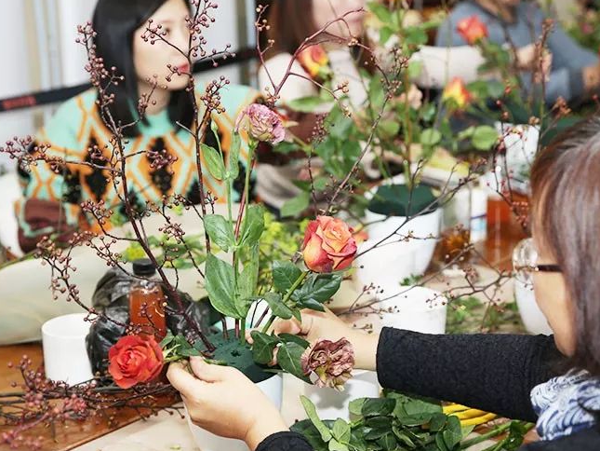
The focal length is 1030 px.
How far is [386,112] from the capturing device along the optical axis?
2.09 meters

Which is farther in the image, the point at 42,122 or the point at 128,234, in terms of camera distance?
the point at 42,122

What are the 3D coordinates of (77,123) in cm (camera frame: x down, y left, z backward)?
(-24, 53, -247)

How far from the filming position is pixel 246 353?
1243 mm

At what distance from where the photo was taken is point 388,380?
4.35 feet

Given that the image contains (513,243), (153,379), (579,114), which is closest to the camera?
(153,379)

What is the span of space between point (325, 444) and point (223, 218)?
30 centimetres

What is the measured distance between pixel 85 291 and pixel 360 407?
565mm

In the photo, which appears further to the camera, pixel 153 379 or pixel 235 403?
pixel 153 379

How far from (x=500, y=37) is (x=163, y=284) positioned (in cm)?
236

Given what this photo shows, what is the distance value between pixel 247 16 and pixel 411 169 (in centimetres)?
183

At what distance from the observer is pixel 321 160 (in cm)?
201

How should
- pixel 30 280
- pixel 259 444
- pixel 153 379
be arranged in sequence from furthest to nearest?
pixel 30 280, pixel 153 379, pixel 259 444

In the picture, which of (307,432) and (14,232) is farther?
(14,232)

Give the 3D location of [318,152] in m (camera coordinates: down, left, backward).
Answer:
(-0.12, -0.03, -1.75)

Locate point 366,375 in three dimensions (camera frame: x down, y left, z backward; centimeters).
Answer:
(20, -9, -137)

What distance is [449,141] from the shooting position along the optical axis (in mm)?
2017

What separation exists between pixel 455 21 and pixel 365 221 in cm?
161

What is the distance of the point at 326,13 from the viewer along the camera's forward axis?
2.75 m

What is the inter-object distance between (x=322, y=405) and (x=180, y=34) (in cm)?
121

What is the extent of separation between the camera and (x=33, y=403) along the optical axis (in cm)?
113

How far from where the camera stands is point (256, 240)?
124 centimetres

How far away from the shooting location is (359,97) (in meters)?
2.52
